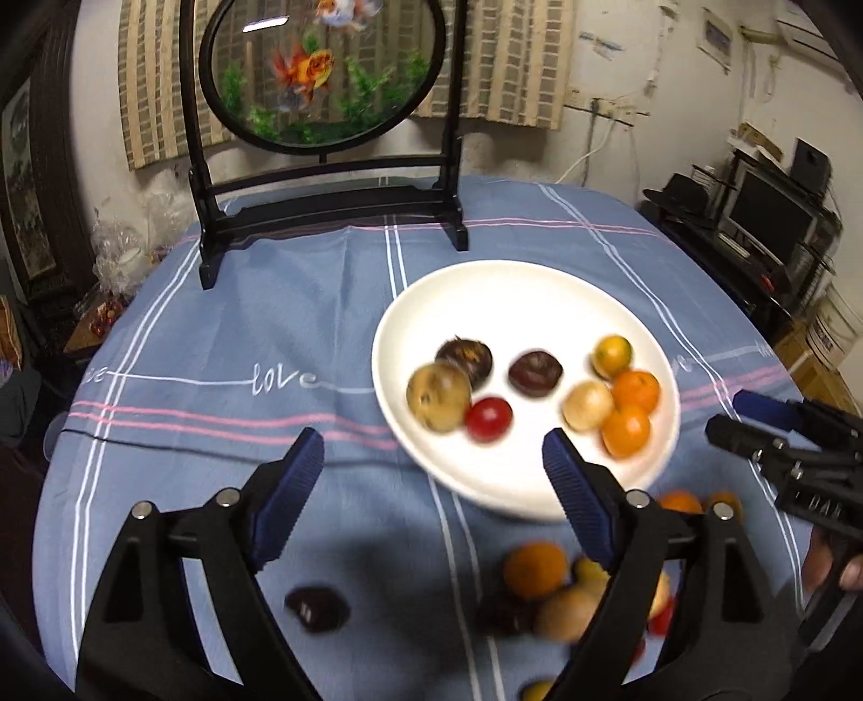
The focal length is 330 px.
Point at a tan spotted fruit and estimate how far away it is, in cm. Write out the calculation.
Position in the image: (437, 397)
Opposite edges: (427, 429), (449, 362)
Span in the image = √((449 − 427)² + (429 − 362)²) = 71 px
Actual span ≈ 4.6 cm
Distance = focal length × actual span / span in the image = 330 × 4.6 / 71 = 21.4 cm
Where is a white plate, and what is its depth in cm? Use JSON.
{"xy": [512, 302], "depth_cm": 31.9}
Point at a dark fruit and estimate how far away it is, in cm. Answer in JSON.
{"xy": [317, 608], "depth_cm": 12.4}
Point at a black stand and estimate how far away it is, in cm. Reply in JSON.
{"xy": [324, 70], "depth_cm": 27.6}
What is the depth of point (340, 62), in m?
0.274
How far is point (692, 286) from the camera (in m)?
0.382
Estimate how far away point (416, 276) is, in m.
0.368
